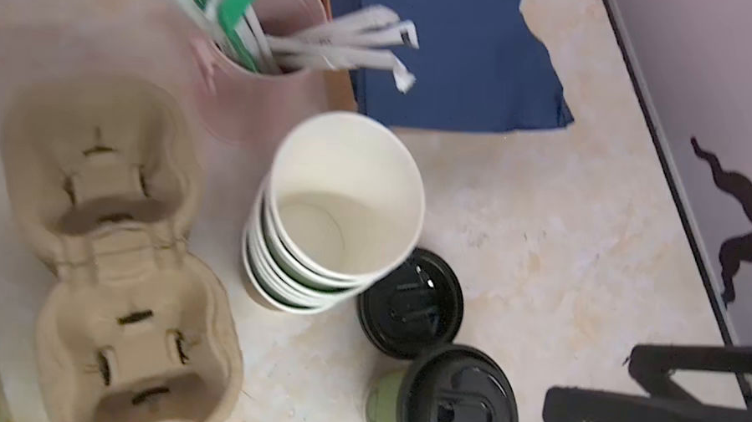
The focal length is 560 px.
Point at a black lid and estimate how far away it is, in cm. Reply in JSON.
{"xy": [408, 310], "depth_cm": 49.0}
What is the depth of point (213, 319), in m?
0.33
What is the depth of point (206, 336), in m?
0.33
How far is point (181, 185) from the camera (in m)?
0.35
